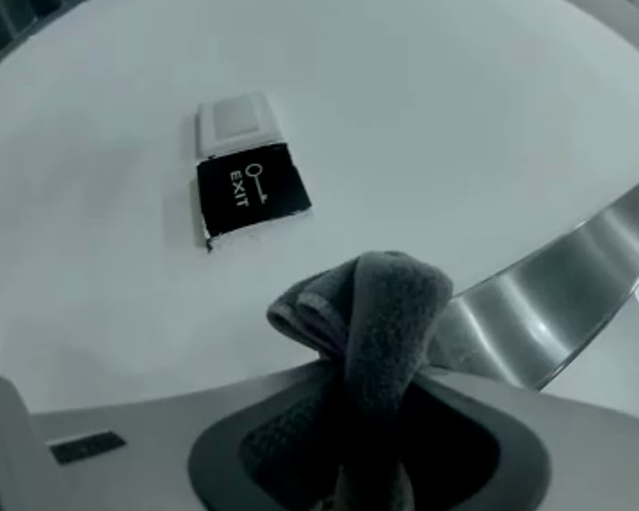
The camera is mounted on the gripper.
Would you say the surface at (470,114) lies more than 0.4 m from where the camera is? no
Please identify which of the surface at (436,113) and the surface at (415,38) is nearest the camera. surface at (436,113)
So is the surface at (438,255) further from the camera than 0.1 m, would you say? yes
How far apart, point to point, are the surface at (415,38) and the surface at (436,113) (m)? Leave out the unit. 0.222
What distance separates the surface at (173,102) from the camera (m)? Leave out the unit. 0.273
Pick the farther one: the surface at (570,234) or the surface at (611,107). surface at (611,107)
